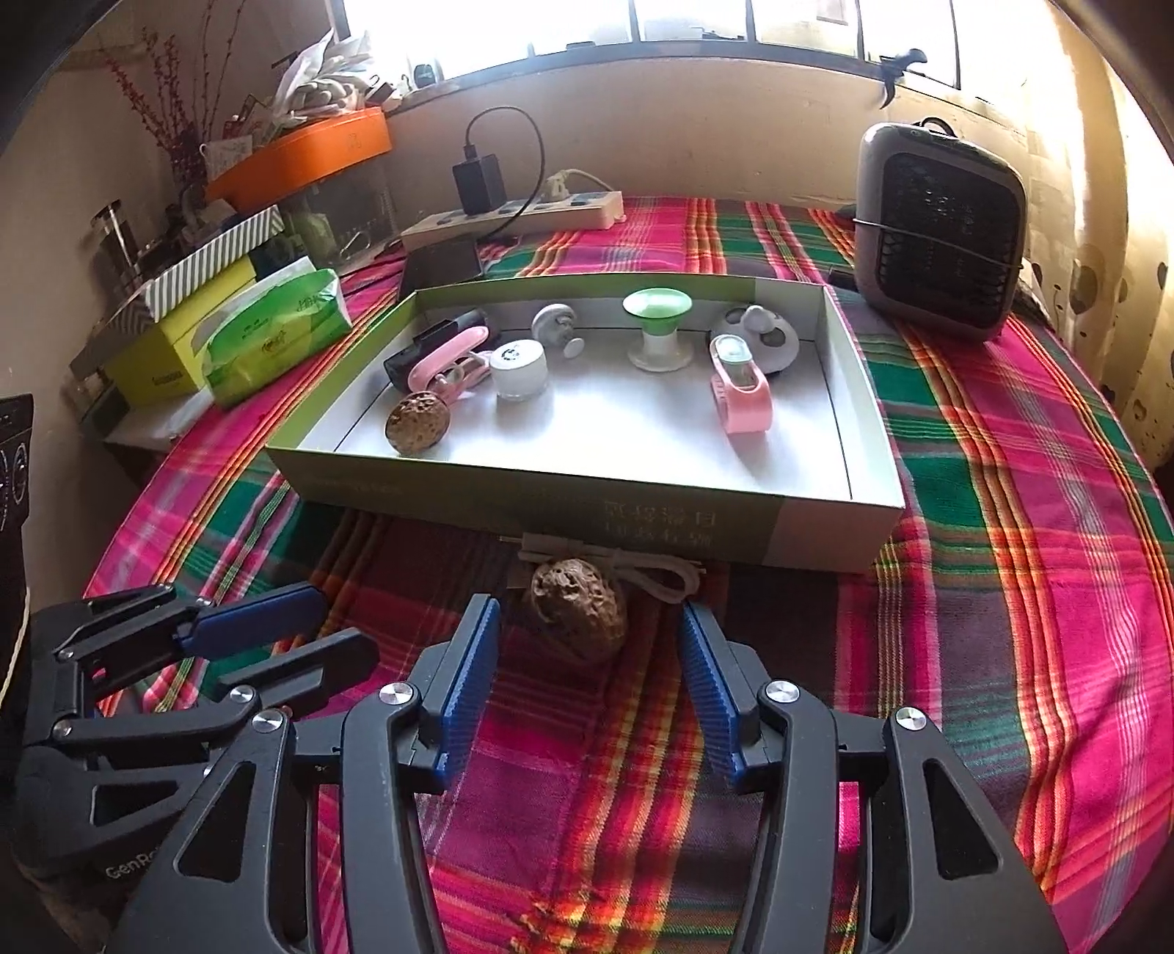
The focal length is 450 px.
1. From this photo, how wide is the walnut at 572,597, in m? Roughly is fine.
approximately 0.02 m
2. If I'm looking through this camera, how far away is the green tissue pack at 299,316, in m? Roughly is fine.
approximately 0.28 m
